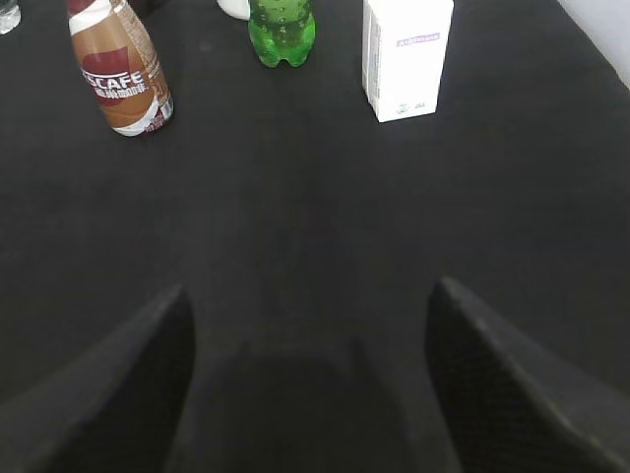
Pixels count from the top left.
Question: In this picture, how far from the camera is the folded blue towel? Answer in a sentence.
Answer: I can't tell, because I don't see any folded blue towel.

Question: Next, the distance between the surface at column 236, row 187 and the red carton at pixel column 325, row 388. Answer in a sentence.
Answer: No red carton in view, so I can't say.

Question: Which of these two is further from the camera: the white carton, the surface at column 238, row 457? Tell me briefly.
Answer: The white carton, I'd say.

